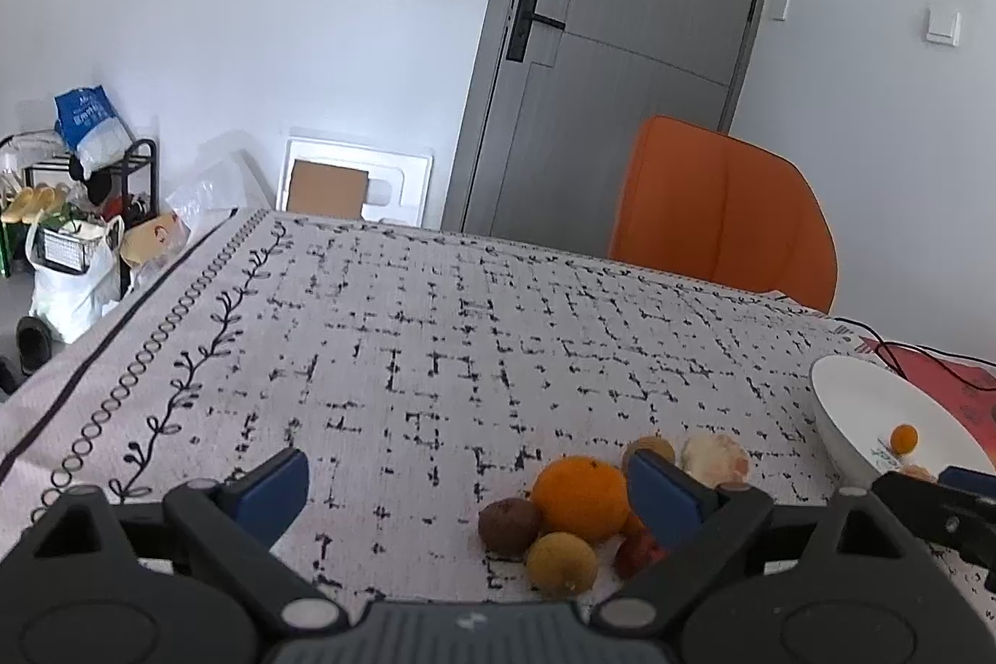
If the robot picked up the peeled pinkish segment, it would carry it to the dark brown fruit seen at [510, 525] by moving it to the left in the frame.
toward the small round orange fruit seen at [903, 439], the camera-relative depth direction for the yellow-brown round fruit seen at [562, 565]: farther
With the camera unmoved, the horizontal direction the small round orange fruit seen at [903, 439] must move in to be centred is left.
